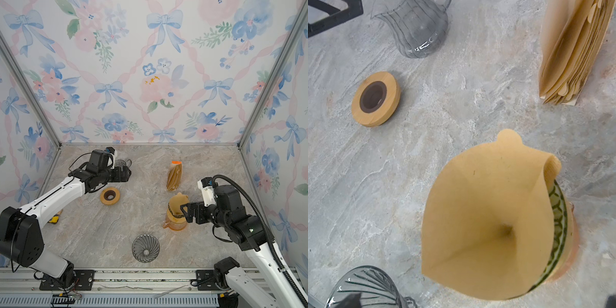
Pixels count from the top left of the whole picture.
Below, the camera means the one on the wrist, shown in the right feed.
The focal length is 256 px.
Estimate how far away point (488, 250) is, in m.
0.203
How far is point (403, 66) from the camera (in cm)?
49.5
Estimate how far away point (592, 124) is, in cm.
33.0
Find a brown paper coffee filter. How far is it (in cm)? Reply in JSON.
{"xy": [485, 222], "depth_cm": 21.3}
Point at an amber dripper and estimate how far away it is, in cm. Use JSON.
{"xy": [558, 226], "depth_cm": 15.1}
